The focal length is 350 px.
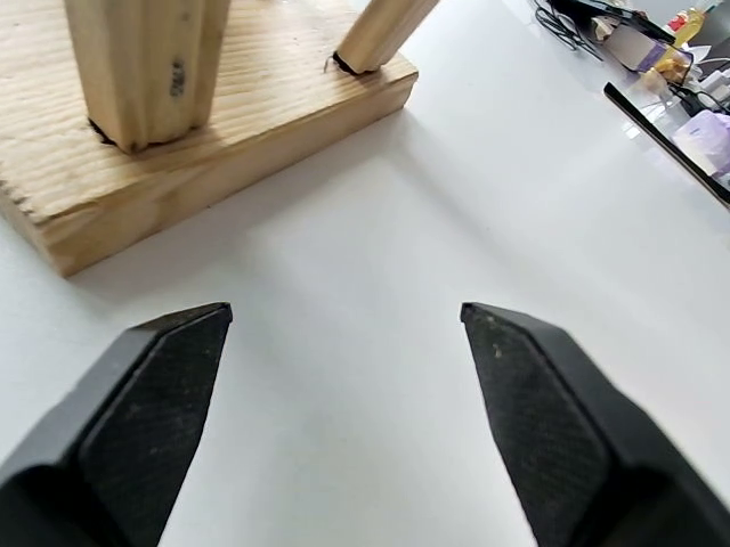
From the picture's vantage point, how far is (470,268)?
18.7 cm

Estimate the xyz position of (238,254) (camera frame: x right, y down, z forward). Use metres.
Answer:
(-0.046, -0.015, 0.133)

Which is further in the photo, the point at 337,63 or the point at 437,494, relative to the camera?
the point at 337,63

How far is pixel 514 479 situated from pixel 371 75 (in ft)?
0.662

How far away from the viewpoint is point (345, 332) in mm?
137

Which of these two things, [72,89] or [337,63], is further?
[337,63]

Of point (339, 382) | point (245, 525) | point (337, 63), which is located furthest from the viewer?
point (337, 63)

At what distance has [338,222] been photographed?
163mm

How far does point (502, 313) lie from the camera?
0.269 feet

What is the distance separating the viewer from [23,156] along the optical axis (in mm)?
95

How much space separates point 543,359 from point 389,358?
0.260 feet

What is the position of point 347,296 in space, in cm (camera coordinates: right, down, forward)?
(-0.5, 0.2, 14.5)

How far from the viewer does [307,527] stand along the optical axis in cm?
10.0

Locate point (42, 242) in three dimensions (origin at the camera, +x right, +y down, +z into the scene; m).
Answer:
(-0.087, -0.014, 0.095)

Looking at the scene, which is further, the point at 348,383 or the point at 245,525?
the point at 348,383

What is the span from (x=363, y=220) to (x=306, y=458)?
0.109 meters

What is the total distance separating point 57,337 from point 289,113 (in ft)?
0.386

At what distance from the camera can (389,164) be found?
202 millimetres

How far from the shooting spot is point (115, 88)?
9.2 centimetres

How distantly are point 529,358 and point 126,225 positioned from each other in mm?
122

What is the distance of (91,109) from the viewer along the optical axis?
0.339 feet

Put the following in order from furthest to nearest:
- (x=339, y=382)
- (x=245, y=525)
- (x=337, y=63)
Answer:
(x=337, y=63)
(x=339, y=382)
(x=245, y=525)

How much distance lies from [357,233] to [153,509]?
5.04 inches
